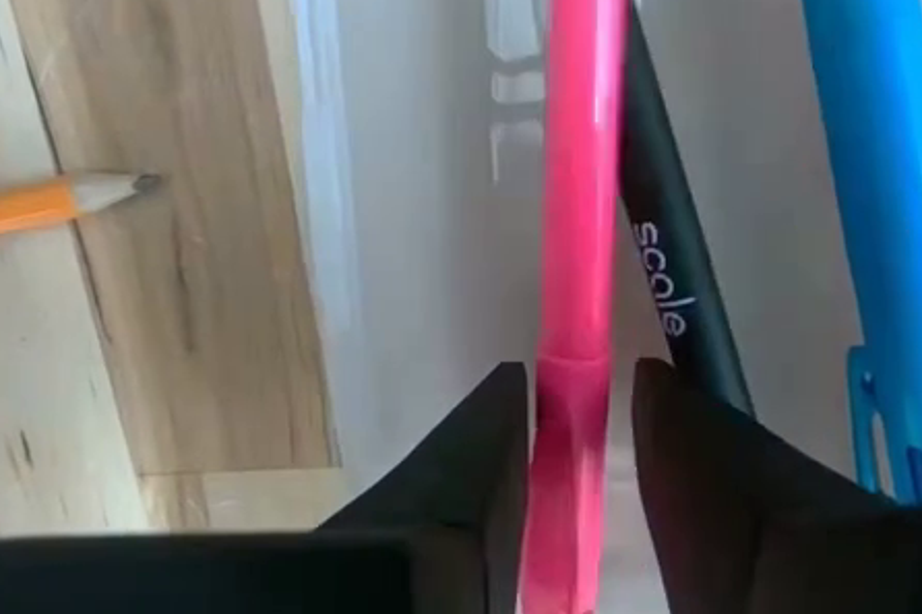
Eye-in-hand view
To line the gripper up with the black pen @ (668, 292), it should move 1.2 cm to the right and 1.9 cm up.
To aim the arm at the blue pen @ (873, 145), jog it 3.6 cm to the right and 4.1 cm up.
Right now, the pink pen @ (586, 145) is 4.1 cm from the gripper tips.
